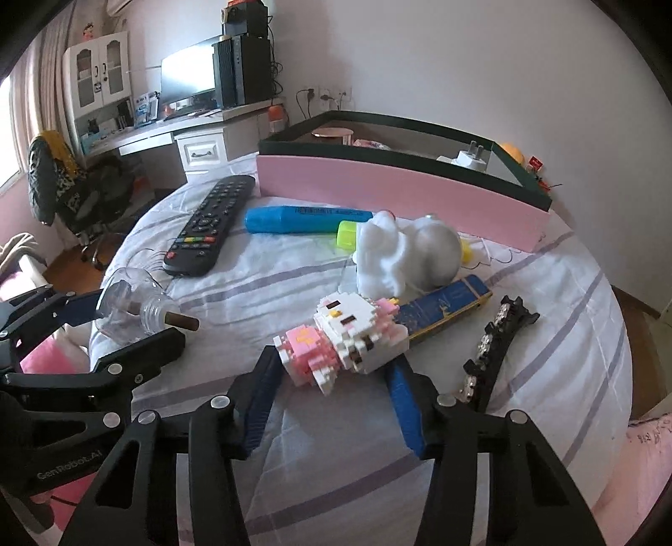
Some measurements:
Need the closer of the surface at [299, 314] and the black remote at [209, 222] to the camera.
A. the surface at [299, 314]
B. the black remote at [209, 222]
A. the surface at [299, 314]
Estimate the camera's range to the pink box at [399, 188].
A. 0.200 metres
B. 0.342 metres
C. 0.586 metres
A. 0.200 metres
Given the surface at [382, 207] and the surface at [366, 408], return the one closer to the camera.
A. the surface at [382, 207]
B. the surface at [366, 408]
B. the surface at [366, 408]
